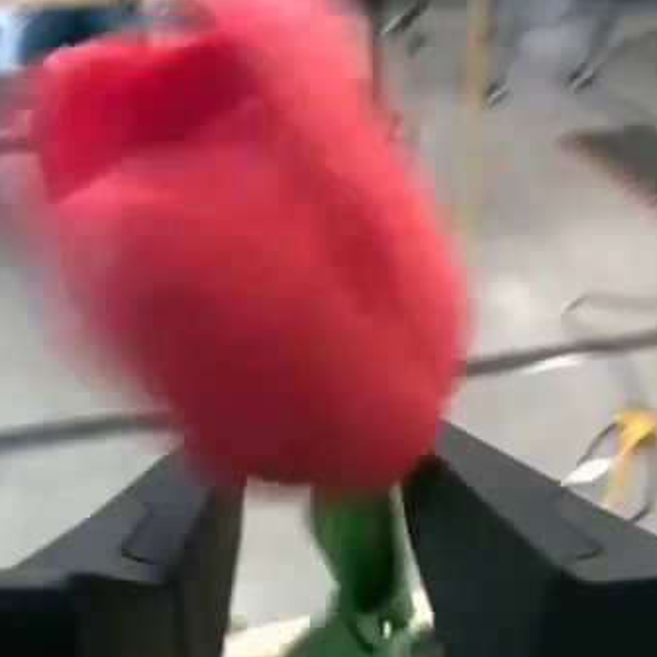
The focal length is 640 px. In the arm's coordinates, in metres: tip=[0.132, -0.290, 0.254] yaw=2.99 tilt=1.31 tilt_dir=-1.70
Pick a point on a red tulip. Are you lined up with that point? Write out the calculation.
Red tulip: at (242, 279)
Where the gripper would land if lowered straight down: (336, 439)
Offset right in the picture ≈ -0.011 m
Offset up in the picture ≈ -0.024 m (as if seen from straight overhead; perspective puts the point's pixel above the landing spot)
Picture right, in the arm's axes = (cos(yaw), sin(yaw)) = (cos(2.99), sin(2.99)) = (-0.989, 0.151)
Picture up, in the arm's axes = (-sin(yaw), cos(yaw)) = (-0.151, -0.989)
Move = offset right * picture right + offset up * picture up = -0.011 * (-0.989, 0.151) + (-0.024) * (-0.151, -0.989) = (0.015, 0.022) m
New position = tip + move = (0.132, -0.290) + (0.015, 0.022) = (0.147, -0.268) m
Distance to move = sqrt(0.015^2 + 0.022^2) = 0.027 m
Lined up (within 0.02 m)? 0.027 >= 0.02, so no
